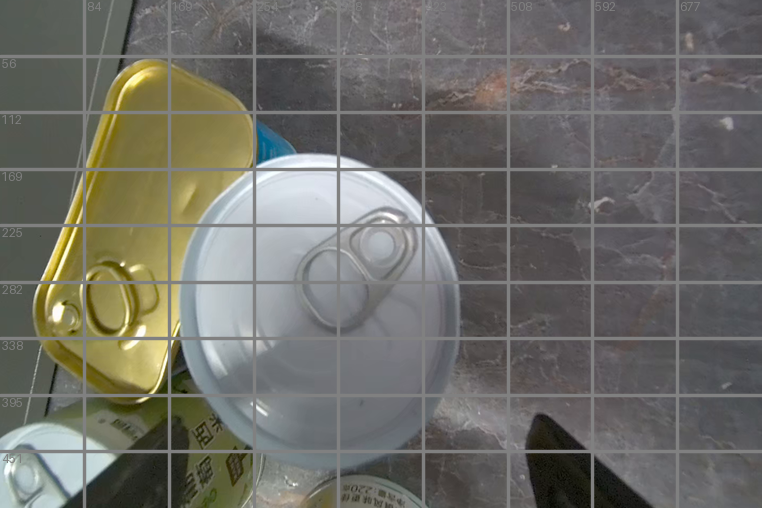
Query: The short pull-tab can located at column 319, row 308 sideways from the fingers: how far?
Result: Left by 0.008 metres
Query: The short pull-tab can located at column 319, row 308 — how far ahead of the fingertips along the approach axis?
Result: About 0.012 metres
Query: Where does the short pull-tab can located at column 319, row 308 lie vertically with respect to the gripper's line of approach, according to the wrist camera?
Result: Up by 0.032 metres
